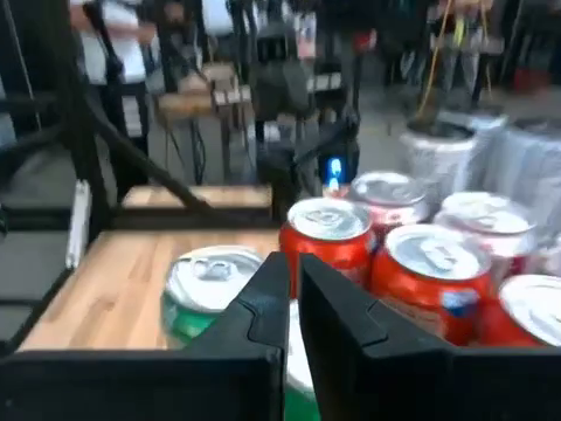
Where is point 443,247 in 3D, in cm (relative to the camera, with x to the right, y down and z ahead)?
(8.2, 1.9, 19.6)

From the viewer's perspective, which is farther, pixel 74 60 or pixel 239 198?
pixel 239 198

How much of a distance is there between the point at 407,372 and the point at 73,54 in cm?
69.1

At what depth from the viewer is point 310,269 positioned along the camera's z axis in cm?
9.4

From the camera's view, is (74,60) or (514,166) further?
(74,60)

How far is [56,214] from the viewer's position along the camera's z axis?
0.713m

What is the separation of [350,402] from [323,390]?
0.018m

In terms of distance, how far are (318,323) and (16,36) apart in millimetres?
3749

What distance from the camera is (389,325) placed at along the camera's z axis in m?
0.067

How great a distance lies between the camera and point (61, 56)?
1.899 ft

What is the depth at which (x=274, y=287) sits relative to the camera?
82mm

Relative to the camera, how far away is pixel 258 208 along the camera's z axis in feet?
2.345

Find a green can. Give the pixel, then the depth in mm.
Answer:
(206, 294), 164 mm

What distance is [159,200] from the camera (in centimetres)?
73.8

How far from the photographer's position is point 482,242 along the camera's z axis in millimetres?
196

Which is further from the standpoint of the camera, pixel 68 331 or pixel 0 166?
pixel 0 166

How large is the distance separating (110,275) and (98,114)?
0.279 metres

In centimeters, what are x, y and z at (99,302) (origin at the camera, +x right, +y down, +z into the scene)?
(-24.9, 12.6, 51.3)
